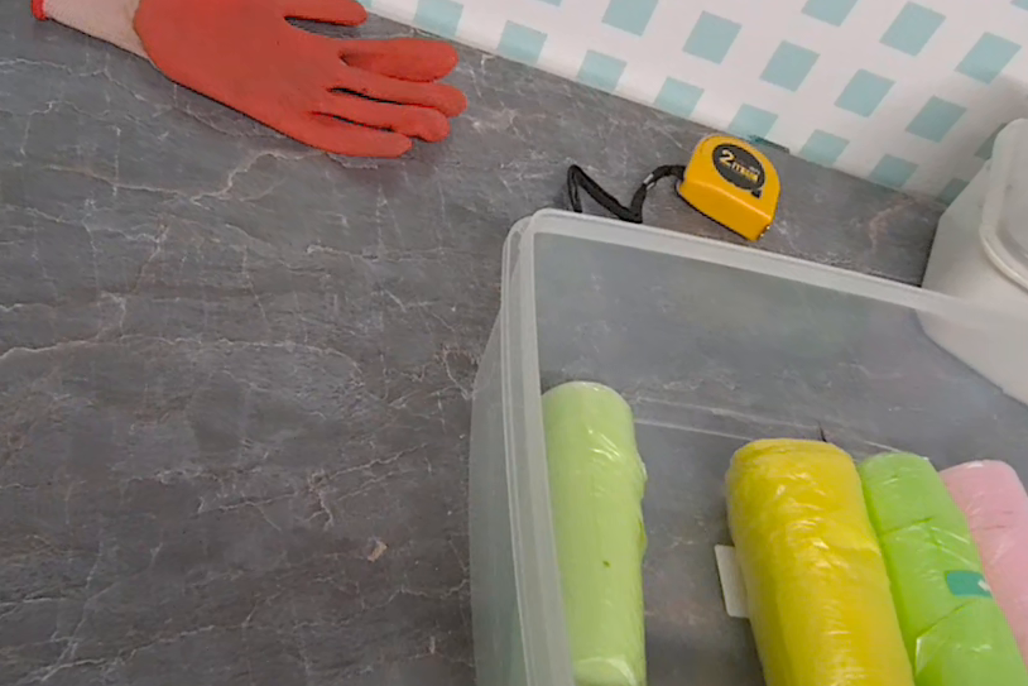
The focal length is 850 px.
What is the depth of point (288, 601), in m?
0.309
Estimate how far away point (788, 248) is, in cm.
53.2
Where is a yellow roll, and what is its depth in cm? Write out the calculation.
Position in the image: (798, 514)
Opposite edges: (753, 628), (892, 598)
Size in the image = sqrt((892 - 753)^2 + (628 - 598)^2) = 142 px
Real size ≈ 5.3 cm
Depth = focal length * real size / size in the image = 850 * 5.3 / 142 = 31.7 cm
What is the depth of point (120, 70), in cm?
43.8
